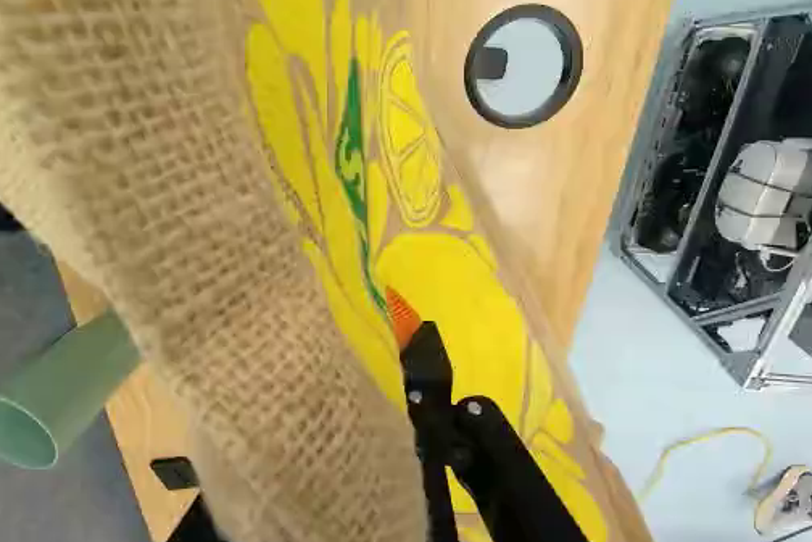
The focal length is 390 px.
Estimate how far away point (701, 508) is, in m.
1.398
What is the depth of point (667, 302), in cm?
78.8
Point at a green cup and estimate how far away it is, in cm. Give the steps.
Pixel: (76, 391)
Opposite edges: (36, 360), (83, 429)
Span in the image = √((83 - 36)² + (429 - 360)²) = 83 px
Real span ≈ 7.6 cm
Distance = focal length × real span / span in the image = 390 × 7.6 / 83 = 35.7 cm
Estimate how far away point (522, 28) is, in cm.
30.8
